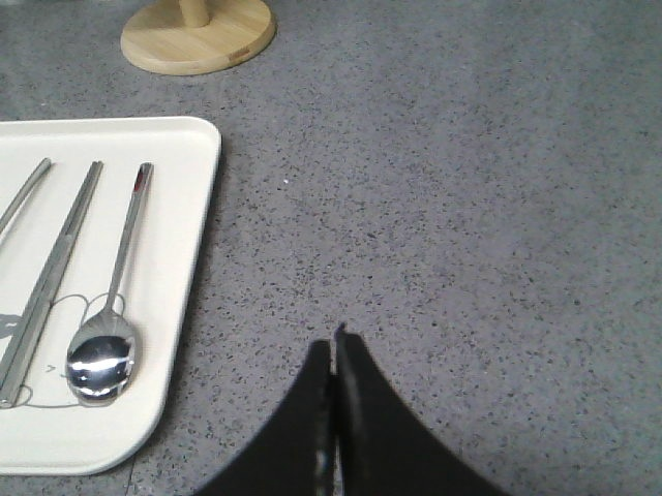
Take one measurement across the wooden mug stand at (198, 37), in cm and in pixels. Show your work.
Actual span: about 14.3 cm
Edge pixels: (121, 37), (272, 37)
Span in the image = 272 - 121 = 151 px
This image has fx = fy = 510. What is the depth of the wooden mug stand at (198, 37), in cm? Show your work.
Distance from the camera = focal length * actual span / span in the image = 510 * 14.3 / 151 = 48.3 cm
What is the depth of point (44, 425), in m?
0.260
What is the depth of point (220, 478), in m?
0.065
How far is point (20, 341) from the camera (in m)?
0.288
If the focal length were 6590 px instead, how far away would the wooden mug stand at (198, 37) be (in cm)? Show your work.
Distance from the camera = focal length * actual span / span in the image = 6590 * 14.3 / 151 = 624.1 cm
